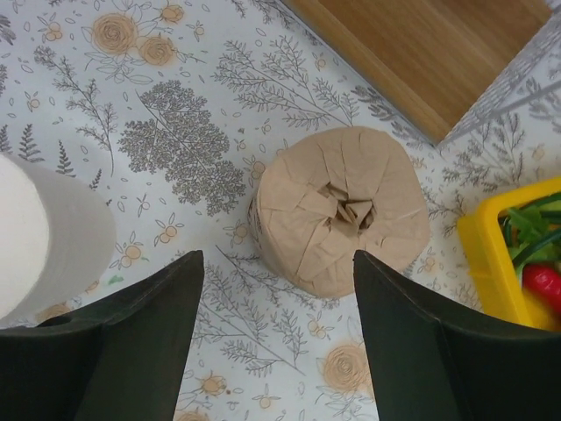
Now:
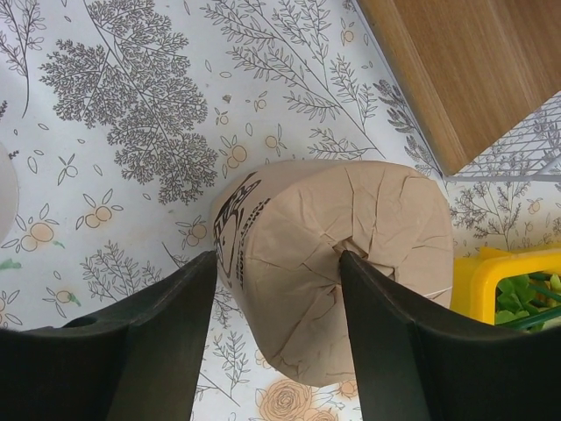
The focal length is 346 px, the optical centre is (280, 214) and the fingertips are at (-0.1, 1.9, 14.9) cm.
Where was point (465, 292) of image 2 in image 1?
[476, 235]
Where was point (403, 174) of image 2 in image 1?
[358, 132]
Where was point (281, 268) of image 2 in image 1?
[283, 211]
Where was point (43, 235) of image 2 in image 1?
[134, 254]
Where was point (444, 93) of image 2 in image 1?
[411, 81]
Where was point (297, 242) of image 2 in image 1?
[289, 192]
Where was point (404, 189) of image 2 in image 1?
[361, 141]
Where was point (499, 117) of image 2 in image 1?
[469, 87]
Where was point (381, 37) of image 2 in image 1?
[345, 55]
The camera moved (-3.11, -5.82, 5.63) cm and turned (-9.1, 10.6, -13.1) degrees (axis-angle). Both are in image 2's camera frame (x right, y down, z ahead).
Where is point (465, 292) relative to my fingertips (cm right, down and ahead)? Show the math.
Same point in image 1: (476, 235)
Lens distortion: small
Without the rotation = (476, 235) rotated by (9.1, -10.6, 13.1) degrees = (395, 214)
Shift in y = 214 − 292 = -78 px
Pixels from centre = 214 − 214 = 0 px
Depth = (focal length × move down − pixels from centre × move ahead) / shift = (346 × (-5.82) − 0 × 5.63) / (-78) = (-2013.72 − 0) / (-78) = -2013.72 / (-78) = 25.8 cm
Right of the camera ≈ 14.0 cm
Down from the camera ≈ 5.9 cm
Offset = (right, down, depth) − fingertips = (14.0, 5.9, 25.8) − (-0.1, 1.9, 14.9) = (14.1, 4.0, 10.9) cm
Between the fingers? no
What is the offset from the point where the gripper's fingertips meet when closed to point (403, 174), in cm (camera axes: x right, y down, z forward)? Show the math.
Same point in image 1: (358, 132)
Lens distortion: small
Without the rotation = (358, 132) rotated by (9.1, -10.6, 13.1) degrees = (318, 88)
Shift in y = 88 − 174 = -86 px
Pixels from centre = 88 − 214 = -126 px
Depth = (focal length × move down − pixels from centre × move ahead) / shift = (346 × (-5.82) − (-126) × 5.63) / (-86) = (-2013.72 − (-709.38)) / (-86) = -1304.34 / (-86) = 15.2 cm
Right of the camera = (x − centre x) × depth / focal length = (403 − 280) × 15.2 / 346 = 5.4 cm
Down from the camera = (y − centre y) × depth / focal length = (174 − 214) × 15.2 / 346 = -1.8 cm
Offset = (right, down, depth) − fingertips = (5.4, -1.8, 15.2) − (-0.1, 1.9, 14.9) = (5.5, -3.7, 0.3) cm
Between the fingers? no
